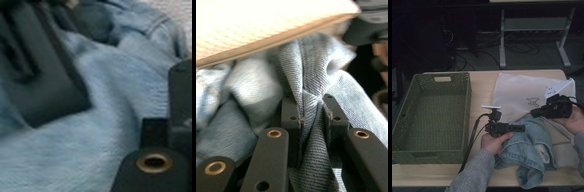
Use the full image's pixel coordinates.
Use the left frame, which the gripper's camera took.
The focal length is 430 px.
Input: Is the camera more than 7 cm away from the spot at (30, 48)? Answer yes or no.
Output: Yes
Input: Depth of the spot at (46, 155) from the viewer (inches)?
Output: 6.6 in
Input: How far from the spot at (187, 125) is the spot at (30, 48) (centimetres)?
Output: 7.4 cm
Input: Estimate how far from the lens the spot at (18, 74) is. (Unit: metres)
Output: 0.124 m
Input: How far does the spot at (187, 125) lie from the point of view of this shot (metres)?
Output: 0.077 m
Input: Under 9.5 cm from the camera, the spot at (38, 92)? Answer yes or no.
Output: No
